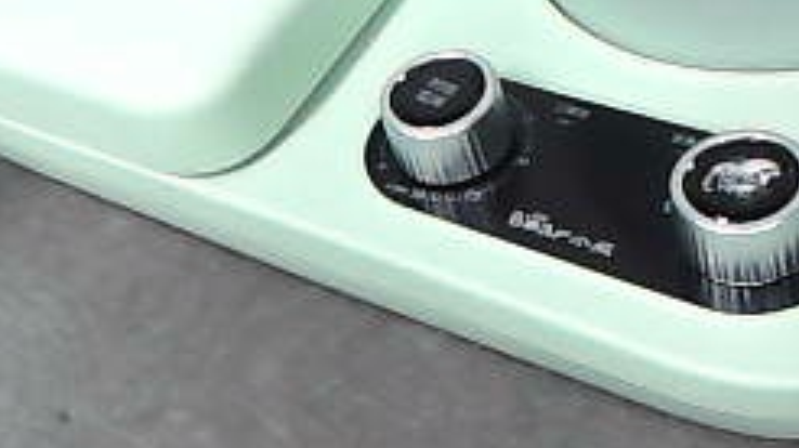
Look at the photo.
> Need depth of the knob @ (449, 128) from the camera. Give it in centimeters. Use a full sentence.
As far as I can tell, the knob @ (449, 128) is 38.4 centimeters from the camera.
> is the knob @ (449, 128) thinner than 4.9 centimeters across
Yes
